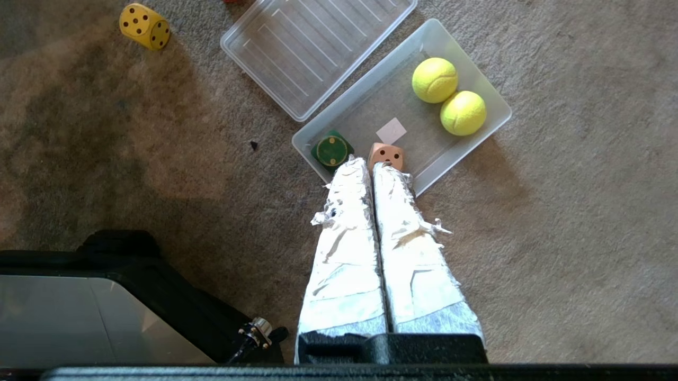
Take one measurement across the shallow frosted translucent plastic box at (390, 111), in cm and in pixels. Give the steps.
Actual size ≈ 20.4 cm
Edge pixels: (362, 78), (443, 173)
Size in the image = √((443 - 362)² + (173 - 78)²) = 125 px
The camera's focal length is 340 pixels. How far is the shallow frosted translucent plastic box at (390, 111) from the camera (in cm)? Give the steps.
Distance from the camera = focal length · actual size / size in the image = 340 · 20.4 / 125 = 55.5 cm
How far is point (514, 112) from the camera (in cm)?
56.2
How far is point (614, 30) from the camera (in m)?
0.561
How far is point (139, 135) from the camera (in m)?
0.573
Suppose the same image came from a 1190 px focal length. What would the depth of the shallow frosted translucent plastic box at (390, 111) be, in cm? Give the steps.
Distance from the camera = focal length · actual size / size in the image = 1190 · 20.4 / 125 = 194.2 cm
